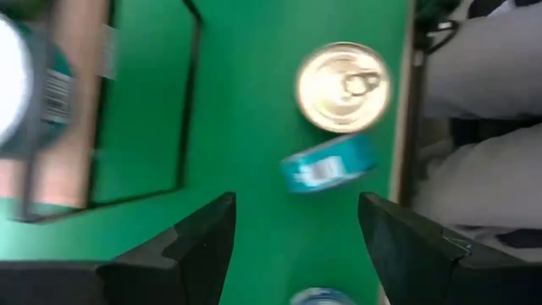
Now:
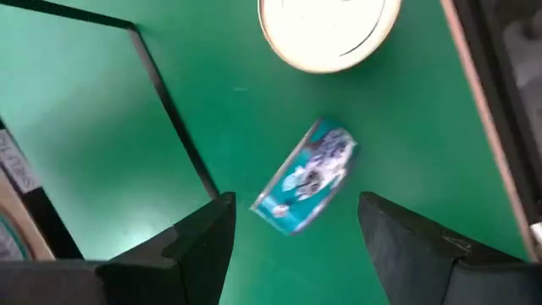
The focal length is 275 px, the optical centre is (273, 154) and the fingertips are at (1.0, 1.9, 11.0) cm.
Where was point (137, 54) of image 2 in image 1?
[189, 36]
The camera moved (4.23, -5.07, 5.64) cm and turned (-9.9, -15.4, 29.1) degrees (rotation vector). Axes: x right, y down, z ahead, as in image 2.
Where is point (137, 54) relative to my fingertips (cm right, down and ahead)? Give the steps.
In image 1: (189, 36)
Lens distortion: small
Corrected for the turn = (189, 36) rotated by (9.9, 15.4, -29.1) degrees = (201, 28)
Parallax in x = 201 - 137 = 64 px
Pixels from centre = 201 - 273 = -72 px
Depth = (focal length · move right - pixels from centre · move ahead) / parallax = (275 · 4.23 - (-72) · 5.64) / 64 = (1163.25 - (-406.08)) / 64 = 1569.33 / 64 = 24.5 cm
Right of the camera = (x - centre x) · depth / focal length = (137 - 273) · 24.5 / 275 = -12.1 cm
Down from the camera = (y - centre y) · depth / focal length = (54 - 154) · 24.5 / 275 = -8.9 cm
From the fingertips = (right, down, depth) - fingertips = (-12.1, -8.9, 24.5) - (1.0, 1.9, 11.0) = (-13.1, -10.8, 13.5) cm
If I closed now, would that point be between the fingertips? no
